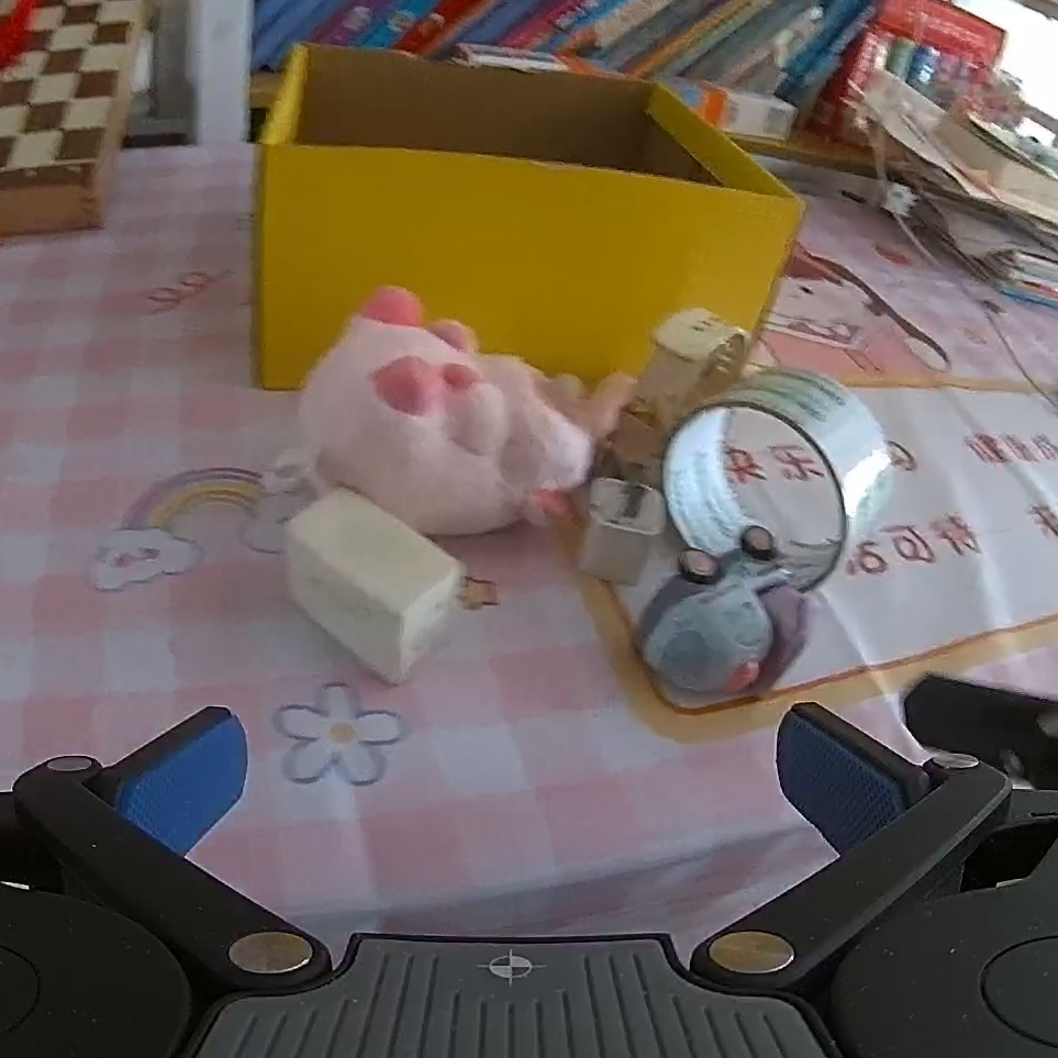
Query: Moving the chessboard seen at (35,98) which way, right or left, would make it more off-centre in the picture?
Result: Left.
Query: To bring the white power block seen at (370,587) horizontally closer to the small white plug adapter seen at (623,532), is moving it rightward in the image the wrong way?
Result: No.
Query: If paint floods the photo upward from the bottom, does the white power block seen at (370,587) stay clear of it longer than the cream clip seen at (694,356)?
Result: No.
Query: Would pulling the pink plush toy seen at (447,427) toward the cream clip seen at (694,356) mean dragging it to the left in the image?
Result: No.
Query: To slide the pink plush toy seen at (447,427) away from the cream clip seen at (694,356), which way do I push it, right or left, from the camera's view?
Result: Left.
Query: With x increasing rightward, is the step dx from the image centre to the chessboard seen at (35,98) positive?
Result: No.
